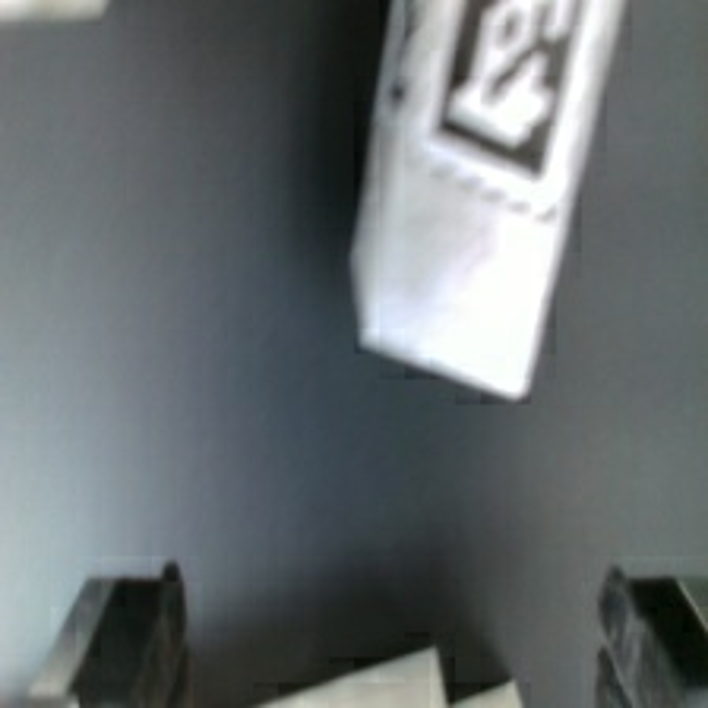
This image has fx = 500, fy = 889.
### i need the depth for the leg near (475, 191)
8.2 cm

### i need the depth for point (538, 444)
12.7 cm

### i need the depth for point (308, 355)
11.7 cm

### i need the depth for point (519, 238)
8.4 cm

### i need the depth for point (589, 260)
11.9 cm

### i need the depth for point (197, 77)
10.3 cm

